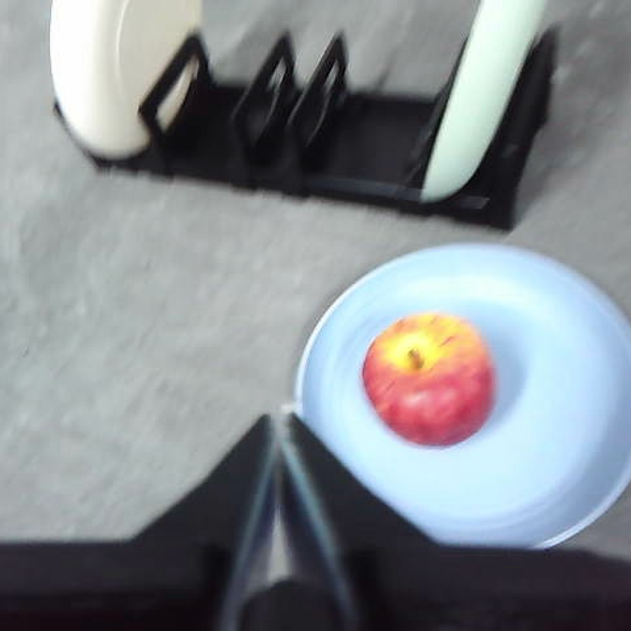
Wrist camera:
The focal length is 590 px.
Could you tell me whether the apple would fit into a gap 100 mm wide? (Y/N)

Y

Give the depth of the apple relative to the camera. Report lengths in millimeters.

313

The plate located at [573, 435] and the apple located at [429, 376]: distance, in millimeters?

101

